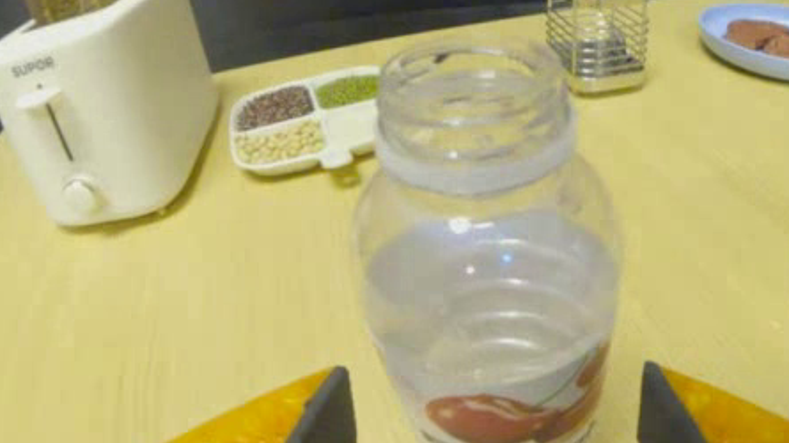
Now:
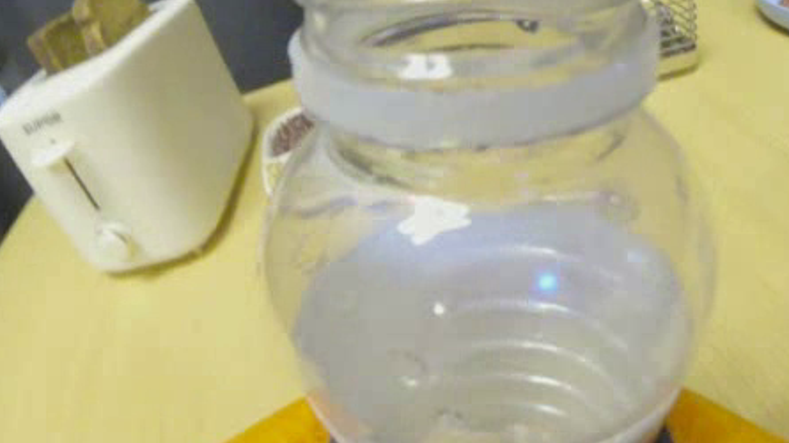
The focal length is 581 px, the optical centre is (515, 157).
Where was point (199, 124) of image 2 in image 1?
[173, 92]
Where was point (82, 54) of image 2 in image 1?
[75, 8]
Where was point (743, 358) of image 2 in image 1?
[676, 332]
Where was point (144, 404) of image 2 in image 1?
[99, 356]
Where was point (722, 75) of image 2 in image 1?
[665, 95]
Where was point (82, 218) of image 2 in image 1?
[52, 168]
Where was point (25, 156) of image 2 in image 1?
[8, 98]
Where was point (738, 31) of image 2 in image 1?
[683, 58]
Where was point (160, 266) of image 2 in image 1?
[122, 223]
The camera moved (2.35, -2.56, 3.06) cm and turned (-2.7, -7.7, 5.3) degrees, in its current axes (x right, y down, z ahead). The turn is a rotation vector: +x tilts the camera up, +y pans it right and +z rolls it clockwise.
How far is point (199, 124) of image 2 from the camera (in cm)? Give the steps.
In image 1: (173, 92)
Lens distortion: too large to triangulate
Depth ≈ 37.4 cm
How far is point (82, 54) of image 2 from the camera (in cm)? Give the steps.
In image 1: (75, 8)
Lens distortion: too large to triangulate
Depth ≈ 32.3 cm
